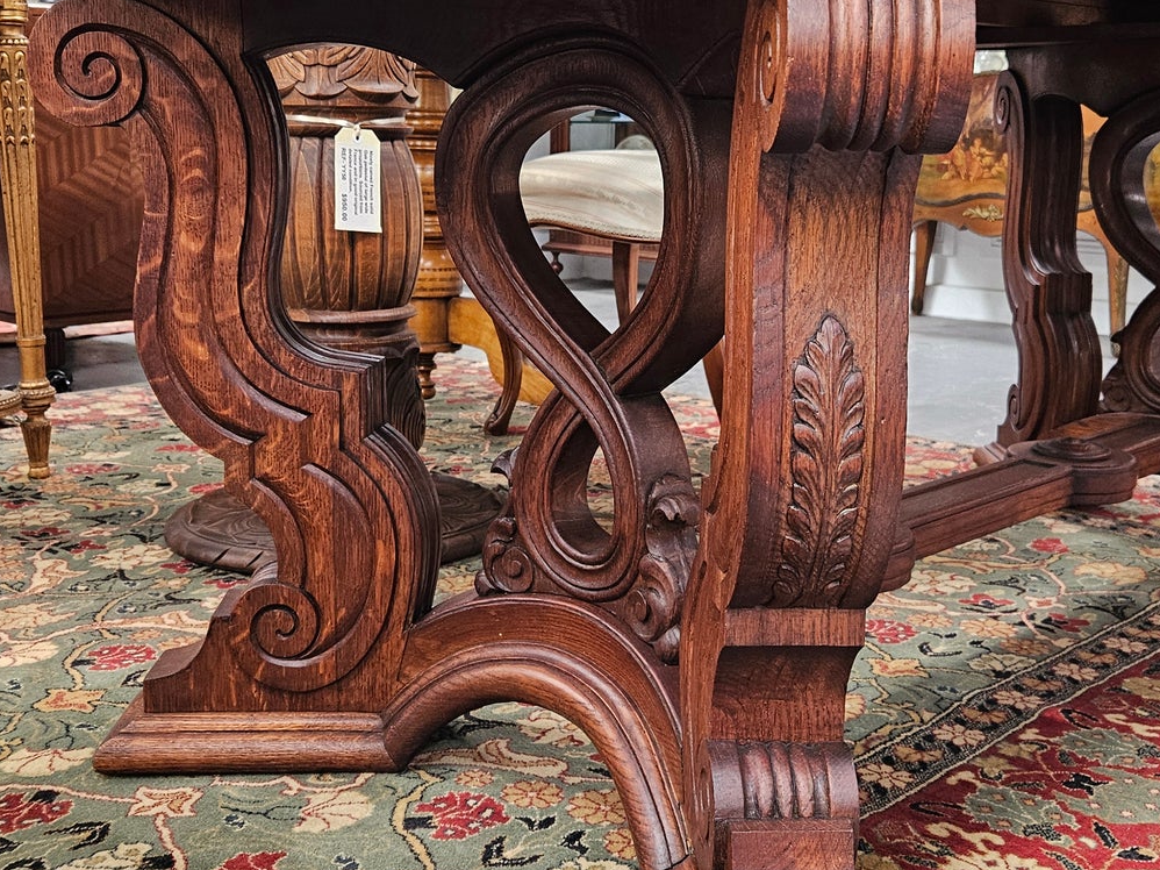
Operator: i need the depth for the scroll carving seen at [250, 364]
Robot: around 131 centimetres
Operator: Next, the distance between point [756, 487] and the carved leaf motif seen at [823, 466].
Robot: around 4 centimetres
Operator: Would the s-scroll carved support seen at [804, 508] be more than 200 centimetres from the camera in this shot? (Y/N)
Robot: N
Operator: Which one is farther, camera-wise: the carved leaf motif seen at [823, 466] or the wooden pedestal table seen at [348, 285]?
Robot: the wooden pedestal table
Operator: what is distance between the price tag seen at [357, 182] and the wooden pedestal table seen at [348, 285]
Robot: around 12 centimetres
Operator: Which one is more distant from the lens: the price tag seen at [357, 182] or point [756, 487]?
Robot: the price tag seen at [357, 182]
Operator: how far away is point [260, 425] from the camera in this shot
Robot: around 132 centimetres
